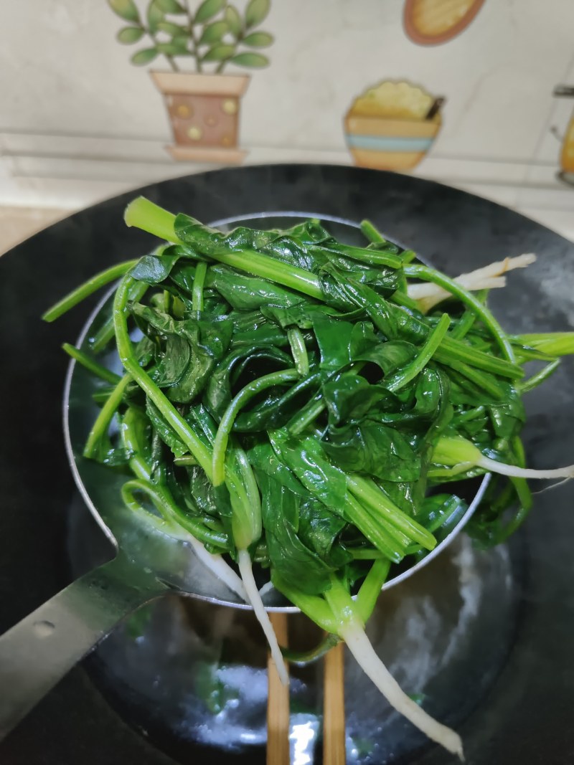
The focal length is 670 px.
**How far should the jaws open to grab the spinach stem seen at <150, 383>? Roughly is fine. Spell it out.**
six millimetres

